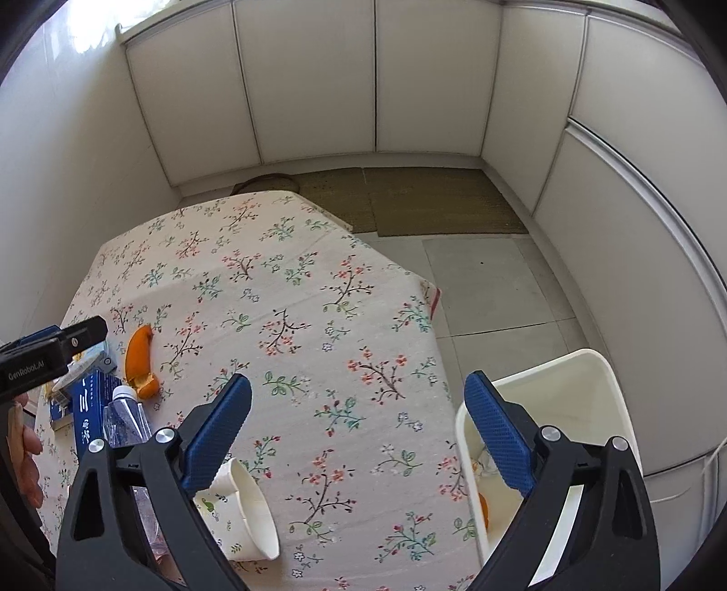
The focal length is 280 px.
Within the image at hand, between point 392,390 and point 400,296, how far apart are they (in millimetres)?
106

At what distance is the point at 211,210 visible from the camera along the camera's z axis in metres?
0.400

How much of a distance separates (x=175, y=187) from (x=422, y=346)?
1.120 m

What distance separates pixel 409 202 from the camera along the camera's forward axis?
0.829 metres

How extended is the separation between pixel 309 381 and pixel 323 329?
5.6 cm

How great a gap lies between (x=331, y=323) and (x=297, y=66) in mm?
794

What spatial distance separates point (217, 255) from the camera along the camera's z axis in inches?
13.46

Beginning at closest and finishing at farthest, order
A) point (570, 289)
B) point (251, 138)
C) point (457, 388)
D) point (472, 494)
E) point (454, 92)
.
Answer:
1. point (472, 494)
2. point (457, 388)
3. point (570, 289)
4. point (454, 92)
5. point (251, 138)

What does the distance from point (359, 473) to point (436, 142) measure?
3.277 feet

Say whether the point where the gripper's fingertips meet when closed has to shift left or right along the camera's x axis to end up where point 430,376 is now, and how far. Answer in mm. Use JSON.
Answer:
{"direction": "right", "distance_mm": 66}

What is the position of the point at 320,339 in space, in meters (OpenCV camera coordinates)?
(-0.036, 0.038, 0.271)

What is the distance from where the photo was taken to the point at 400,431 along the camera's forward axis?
0.710ft

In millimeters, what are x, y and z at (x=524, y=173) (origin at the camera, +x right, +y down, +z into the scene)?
(489, -372, 654)

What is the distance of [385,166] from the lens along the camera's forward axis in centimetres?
95.0

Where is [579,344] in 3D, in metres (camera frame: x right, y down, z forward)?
(0.543, 0.108, 0.523)

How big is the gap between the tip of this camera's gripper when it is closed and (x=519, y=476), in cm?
8.5

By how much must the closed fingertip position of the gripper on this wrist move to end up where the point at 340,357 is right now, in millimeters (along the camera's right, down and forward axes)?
(-17, 17, 131)

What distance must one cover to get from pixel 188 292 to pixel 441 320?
486mm

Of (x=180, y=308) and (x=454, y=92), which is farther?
(x=454, y=92)

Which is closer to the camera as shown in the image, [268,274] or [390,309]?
[390,309]

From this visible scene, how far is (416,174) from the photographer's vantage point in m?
0.927

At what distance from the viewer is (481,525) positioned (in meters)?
0.157

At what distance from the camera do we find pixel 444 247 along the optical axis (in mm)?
714

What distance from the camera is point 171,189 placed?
864 millimetres

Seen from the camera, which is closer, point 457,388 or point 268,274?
point 268,274

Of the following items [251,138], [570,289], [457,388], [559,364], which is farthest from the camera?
[251,138]

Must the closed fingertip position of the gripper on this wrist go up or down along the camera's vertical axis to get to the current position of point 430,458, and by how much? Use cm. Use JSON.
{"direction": "down", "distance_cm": 9.3}
